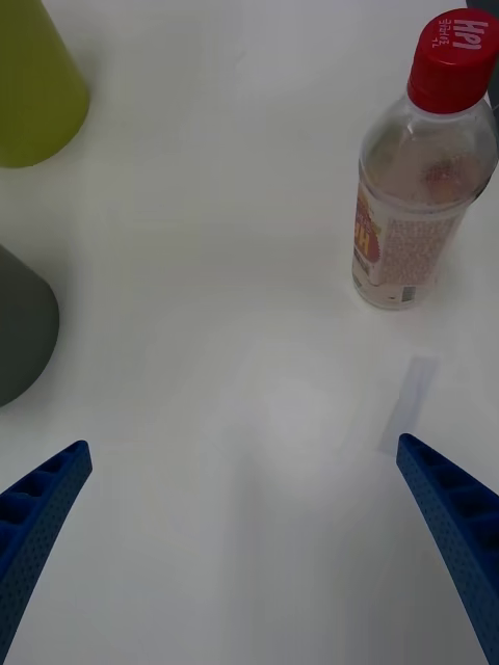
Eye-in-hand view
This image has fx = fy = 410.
what is distance of the spot at pixel (183, 455) to the camera
[a] 1.189 m
[b] 0.634 m
[c] 0.338 m
[d] 2.231 m
[c] 0.338 m

What depth would a depth sensor at the camera report for the spot at pixel (453, 116)?
[a] 0.174 m
[b] 0.411 m
[c] 0.268 m
[d] 0.113 m
[a] 0.174 m

How far do you reckon the spot at pixel (183, 455) is from the spot at pixel (453, 116)?
[a] 0.081 m
[b] 0.291 m
[c] 0.153 m
[d] 0.553 m
[b] 0.291 m

